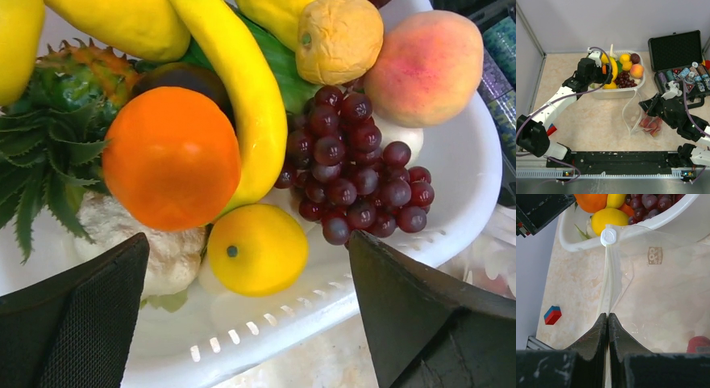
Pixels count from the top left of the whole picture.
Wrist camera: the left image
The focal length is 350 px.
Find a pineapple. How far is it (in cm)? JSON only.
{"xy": [64, 121], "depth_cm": 20.5}
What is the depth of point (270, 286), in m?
0.216
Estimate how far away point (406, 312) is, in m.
0.094
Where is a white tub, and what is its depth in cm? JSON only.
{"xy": [460, 234], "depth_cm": 23.2}
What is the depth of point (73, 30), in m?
0.229
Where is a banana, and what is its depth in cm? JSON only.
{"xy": [245, 106], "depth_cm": 22.1}
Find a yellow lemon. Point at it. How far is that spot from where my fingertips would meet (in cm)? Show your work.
Where the fingertips would meet: at (250, 239), depth ≈ 14.9 cm
Yellow lemon: at (259, 250), depth ≈ 20.8 cm
Forward = object depth - fingertip depth = 20.8 - 14.9 = 5.9 cm
Right of the fingertips ≈ 0.5 cm
Down from the fingertips ≈ 1.4 cm
Total distance = sqrt(forward^2 + right^2 + down^2) = sqrt(5.9^2 + 0.5^2 + 1.4^2) = 6.1 cm
